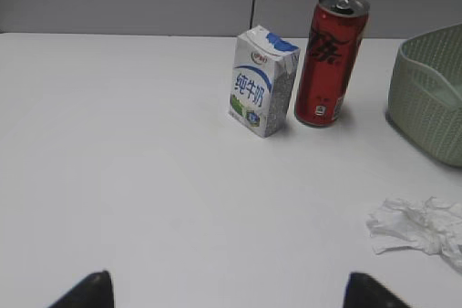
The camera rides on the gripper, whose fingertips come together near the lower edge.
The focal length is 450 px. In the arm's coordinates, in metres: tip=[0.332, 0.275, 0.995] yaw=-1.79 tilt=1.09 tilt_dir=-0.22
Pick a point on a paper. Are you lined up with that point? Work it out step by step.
Paper: at (433, 227)
Going straight down, the gripper lands: below the picture
Error right in the picture ≈ 0.200 m
Error up in the picture ≈ 0.198 m
Picture right, in the arm's axes = (cos(yaw), sin(yaw)) = (cos(-1.79), sin(-1.79)) = (-0.217, -0.976)
Picture up, in the arm's axes = (-sin(yaw), cos(yaw)) = (0.976, -0.217)
Move = error right × picture right + error up × picture up = 0.200 × (-0.217, -0.976) + 0.198 × (0.976, -0.217) = (0.150, -0.238) m
Goal = tip + move = (0.332, 0.275) + (0.150, -0.238) = (0.482, 0.037) m
Length of the move = √(0.150² + (-0.238)²) = 0.281 m
Lined up (within 0.02 m)? 0.281 ≥ 0.02, so no
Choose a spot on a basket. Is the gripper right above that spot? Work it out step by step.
Basket: at (449, 86)
Going straight down, the gripper lands: below the picture
Error right in the picture ≈ 0.220 m
Error up in the picture ≈ 0.310 m
Picture right, in the arm's axes = (cos(yaw), sin(yaw)) = (cos(-1.79), sin(-1.79)) = (-0.217, -0.976)
Picture up, in the arm's axes = (-sin(yaw), cos(yaw)) = (0.976, -0.217)
Move = error right × picture right + error up × picture up = 0.220 × (-0.217, -0.976) + 0.310 × (0.976, -0.217) = (0.255, -0.282) m
Goal = tip + move = (0.332, 0.275) + (0.255, -0.282) = (0.587, -0.007) m
Length of the move = √(0.255² + (-0.282)²) = 0.380 m
Lined up (within 0.02 m)? 0.380 ≥ 0.02, so no
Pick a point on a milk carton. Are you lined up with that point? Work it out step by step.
Milk carton: at (265, 59)
Going straight down, the gripper lands: below the picture
Error right in the picture ≈ 0.042 m
Error up in the picture ≈ 0.335 m
Picture right, in the arm's axes = (cos(yaw), sin(yaw)) = (cos(-1.79), sin(-1.79)) = (-0.217, -0.976)
Picture up, in the arm's axes = (-sin(yaw), cos(yaw)) = (0.976, -0.217)
Move = error right × picture right + error up × picture up = 0.042 × (-0.217, -0.976) + 0.335 × (0.976, -0.217) = (0.318, -0.114) m
Goal = tip + move = (0.332, 0.275) + (0.318, -0.114) = (0.650, 0.161) m
Length of the move = √(0.318² + (-0.114)²) = 0.338 m
Lined up (within 0.02 m)? 0.338 ≥ 0.02, so no
